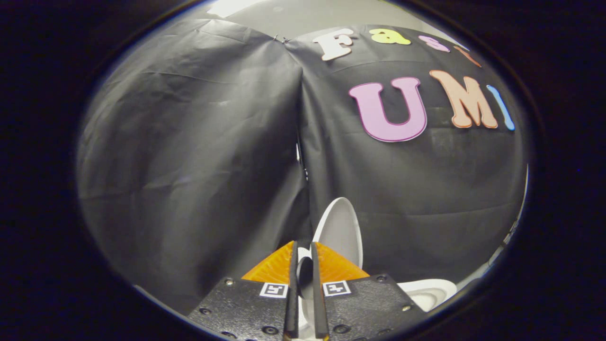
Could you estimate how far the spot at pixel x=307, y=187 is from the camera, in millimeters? Around 559mm.
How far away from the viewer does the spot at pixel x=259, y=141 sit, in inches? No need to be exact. Around 17in.
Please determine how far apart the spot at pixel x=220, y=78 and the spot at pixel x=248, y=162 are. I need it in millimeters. Around 420mm.
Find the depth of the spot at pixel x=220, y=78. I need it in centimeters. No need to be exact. Around 40cm.
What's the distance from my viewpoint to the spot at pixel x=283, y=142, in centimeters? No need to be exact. Around 52cm.
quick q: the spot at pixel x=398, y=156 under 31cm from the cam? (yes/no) No.
